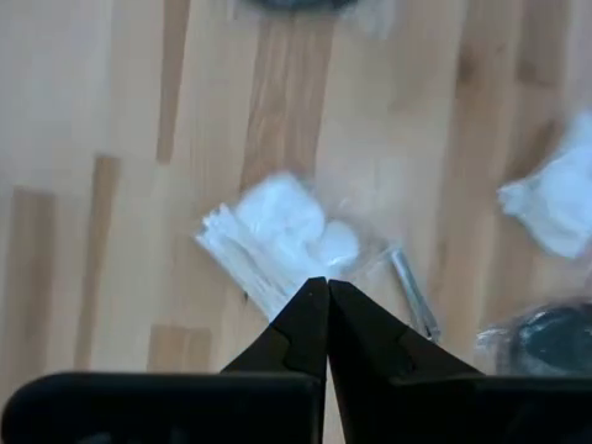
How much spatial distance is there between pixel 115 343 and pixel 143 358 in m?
0.019

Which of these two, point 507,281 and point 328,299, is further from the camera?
point 507,281

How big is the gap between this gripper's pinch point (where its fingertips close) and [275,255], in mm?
128

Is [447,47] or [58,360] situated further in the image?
[447,47]

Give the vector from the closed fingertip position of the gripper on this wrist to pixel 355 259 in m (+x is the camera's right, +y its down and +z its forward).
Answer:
(0.030, 0.006, 0.156)

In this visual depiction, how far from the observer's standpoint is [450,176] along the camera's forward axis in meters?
0.274

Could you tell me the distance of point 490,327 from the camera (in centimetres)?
28.4

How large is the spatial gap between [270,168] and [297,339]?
0.193 meters

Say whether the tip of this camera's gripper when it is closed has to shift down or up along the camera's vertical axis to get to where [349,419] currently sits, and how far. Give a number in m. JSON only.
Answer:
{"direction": "down", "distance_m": 0.021}

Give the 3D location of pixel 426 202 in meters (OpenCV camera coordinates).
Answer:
(0.088, -0.013, 0.271)

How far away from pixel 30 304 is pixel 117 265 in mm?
55

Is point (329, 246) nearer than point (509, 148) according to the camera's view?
Yes

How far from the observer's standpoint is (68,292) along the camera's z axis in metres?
0.237

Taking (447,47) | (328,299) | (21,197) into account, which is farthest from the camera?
(447,47)

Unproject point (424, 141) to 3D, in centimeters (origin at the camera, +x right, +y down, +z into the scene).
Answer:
(8.6, -5.4, 26.9)

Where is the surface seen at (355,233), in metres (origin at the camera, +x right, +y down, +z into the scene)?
(0.039, 0.008, 0.264)

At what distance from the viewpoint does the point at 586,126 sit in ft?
0.864

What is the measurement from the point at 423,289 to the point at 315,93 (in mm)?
150

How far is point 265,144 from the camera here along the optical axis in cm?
25.2

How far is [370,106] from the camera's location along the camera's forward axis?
0.262 metres

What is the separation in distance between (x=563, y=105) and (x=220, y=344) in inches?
11.37

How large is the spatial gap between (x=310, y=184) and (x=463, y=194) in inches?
4.22

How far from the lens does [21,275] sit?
23.2cm

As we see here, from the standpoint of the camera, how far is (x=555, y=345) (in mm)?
281

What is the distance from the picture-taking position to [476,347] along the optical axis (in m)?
0.282

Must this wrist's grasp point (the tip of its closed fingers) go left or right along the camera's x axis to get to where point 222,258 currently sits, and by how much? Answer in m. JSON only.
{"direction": "left", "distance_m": 0.052}

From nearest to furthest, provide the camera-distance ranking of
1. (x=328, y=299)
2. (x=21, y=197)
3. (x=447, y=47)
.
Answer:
(x=328, y=299) → (x=21, y=197) → (x=447, y=47)
